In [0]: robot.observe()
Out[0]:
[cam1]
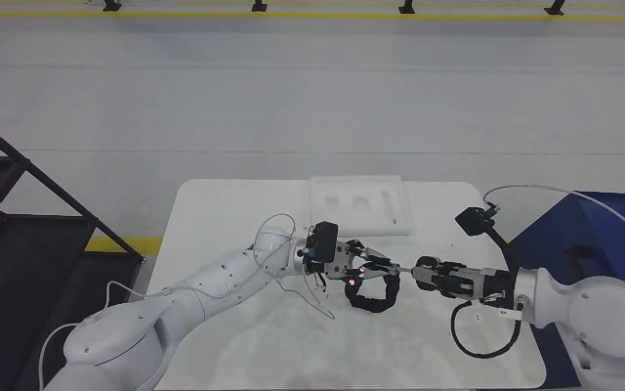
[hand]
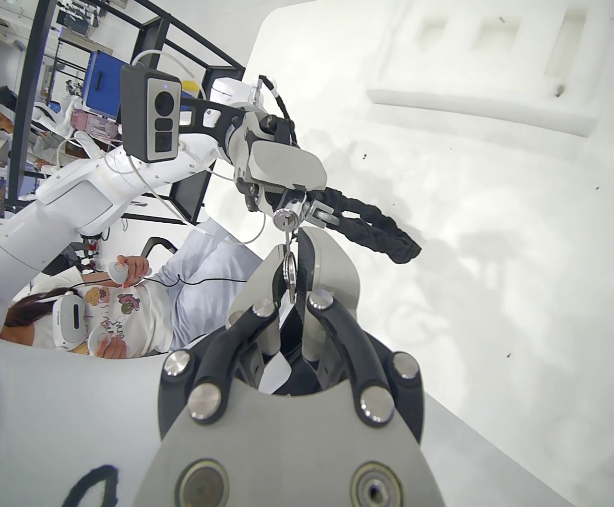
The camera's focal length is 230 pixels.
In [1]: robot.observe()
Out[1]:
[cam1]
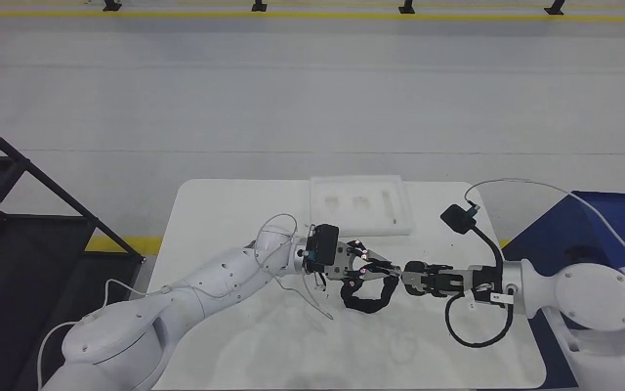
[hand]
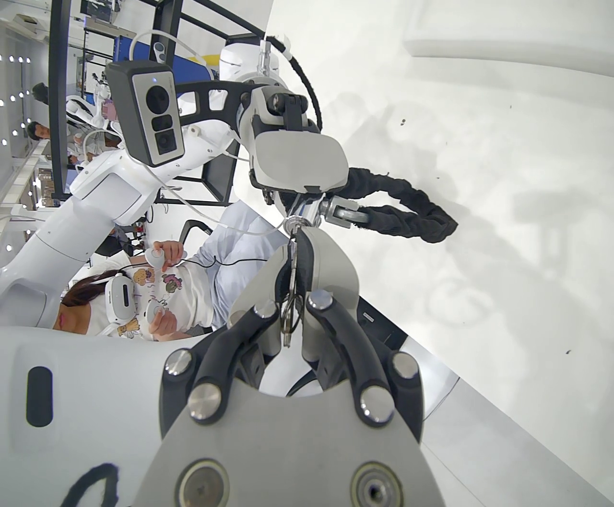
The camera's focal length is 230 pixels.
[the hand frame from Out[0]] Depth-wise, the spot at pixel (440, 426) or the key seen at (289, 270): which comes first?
The key seen at (289, 270).

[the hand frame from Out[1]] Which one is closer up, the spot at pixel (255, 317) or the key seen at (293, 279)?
Should be the spot at pixel (255, 317).

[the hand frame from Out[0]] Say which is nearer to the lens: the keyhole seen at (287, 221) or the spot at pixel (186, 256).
The keyhole seen at (287, 221).

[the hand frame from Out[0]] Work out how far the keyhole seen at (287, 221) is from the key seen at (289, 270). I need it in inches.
Roughly 2.2 inches in a straight line.

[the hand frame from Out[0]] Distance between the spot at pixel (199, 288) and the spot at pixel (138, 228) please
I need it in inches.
Around 99.8 inches.

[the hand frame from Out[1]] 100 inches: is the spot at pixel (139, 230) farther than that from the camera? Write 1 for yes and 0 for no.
1

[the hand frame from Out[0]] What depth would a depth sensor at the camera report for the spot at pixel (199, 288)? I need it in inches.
The camera is 32.5 inches from the spot at pixel (199, 288).

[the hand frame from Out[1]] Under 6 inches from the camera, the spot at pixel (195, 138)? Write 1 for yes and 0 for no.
0

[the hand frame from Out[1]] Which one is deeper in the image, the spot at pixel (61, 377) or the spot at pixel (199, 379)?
The more distant is the spot at pixel (61, 377).

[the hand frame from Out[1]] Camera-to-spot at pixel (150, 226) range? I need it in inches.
Roughly 162.6 inches.

